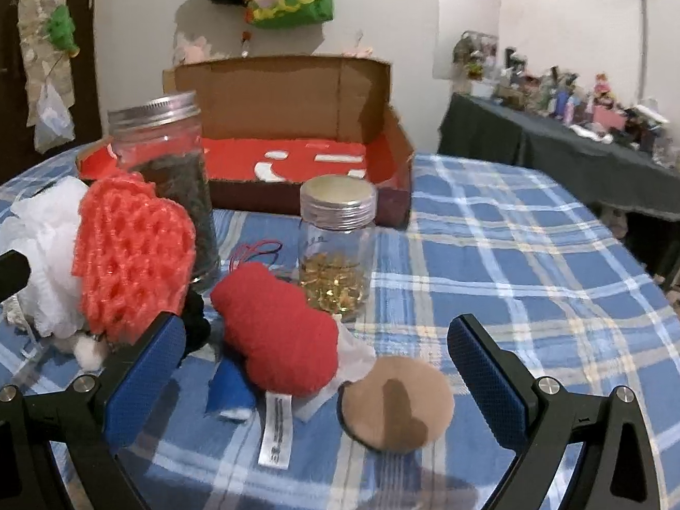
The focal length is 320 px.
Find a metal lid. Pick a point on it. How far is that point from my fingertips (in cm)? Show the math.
Where the fingertips would meet: at (317, 312), depth ≈ 12.9 cm
Metal lid: at (333, 201), depth ≈ 15.3 cm
Forward = object depth - fingertip depth = 15.3 - 12.9 = 2.4 cm
Right of the fingertips ≈ 0.8 cm
Down from the fingertips ≈ -4.8 cm
Distance = sqrt(forward^2 + right^2 + down^2) = sqrt(2.4^2 + 0.8^2 + (-4.8)^2) = 5.4 cm
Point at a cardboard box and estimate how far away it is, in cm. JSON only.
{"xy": [275, 98], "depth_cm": 47.9}
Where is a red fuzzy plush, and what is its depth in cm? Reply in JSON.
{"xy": [286, 341], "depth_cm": 12.3}
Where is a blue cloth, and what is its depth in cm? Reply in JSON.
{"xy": [497, 243], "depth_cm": 25.8}
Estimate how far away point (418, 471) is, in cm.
10.2
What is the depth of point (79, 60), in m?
1.182
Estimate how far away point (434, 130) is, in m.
1.327
